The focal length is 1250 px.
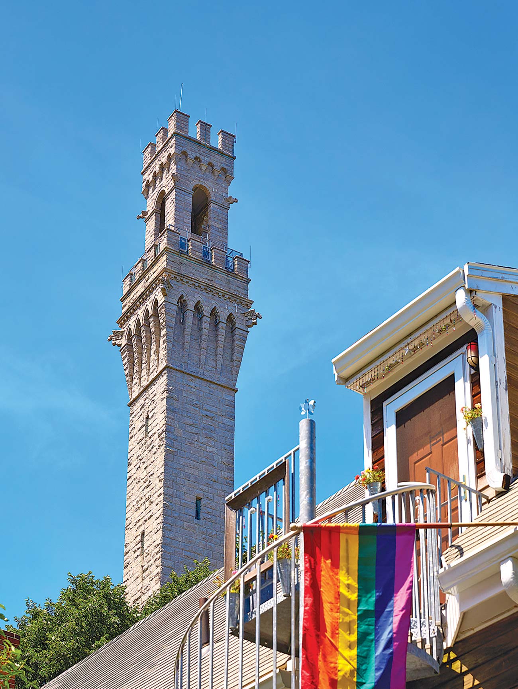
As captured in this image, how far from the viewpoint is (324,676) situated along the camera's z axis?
8398 mm

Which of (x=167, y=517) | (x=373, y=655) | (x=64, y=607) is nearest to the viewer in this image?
(x=373, y=655)

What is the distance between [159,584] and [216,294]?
14.1 meters

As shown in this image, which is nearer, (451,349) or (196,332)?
(451,349)

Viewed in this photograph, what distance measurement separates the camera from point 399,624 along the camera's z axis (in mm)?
8359

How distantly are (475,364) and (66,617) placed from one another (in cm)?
2060

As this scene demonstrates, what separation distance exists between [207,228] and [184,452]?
12.1 meters

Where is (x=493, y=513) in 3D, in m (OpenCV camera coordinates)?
(1.81, 1.31, 9.67)

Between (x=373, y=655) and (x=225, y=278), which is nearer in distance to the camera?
(x=373, y=655)

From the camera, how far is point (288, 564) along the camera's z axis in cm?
940

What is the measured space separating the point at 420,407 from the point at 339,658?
11.0 ft

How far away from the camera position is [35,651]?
26750mm

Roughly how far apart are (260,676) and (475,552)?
3149 mm

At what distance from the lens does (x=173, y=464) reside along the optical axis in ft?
161

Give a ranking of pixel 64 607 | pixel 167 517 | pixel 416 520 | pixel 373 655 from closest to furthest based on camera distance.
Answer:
pixel 373 655 → pixel 416 520 → pixel 64 607 → pixel 167 517

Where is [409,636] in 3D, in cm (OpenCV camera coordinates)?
(105, 204, 871)

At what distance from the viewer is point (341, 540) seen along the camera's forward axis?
339 inches

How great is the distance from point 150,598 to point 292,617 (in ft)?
100

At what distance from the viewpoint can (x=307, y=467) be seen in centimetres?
996

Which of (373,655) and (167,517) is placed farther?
(167,517)

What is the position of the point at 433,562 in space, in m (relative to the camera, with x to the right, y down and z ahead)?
(1.26, 1.57, 8.97)

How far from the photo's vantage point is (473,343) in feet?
35.2

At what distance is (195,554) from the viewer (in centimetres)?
4744
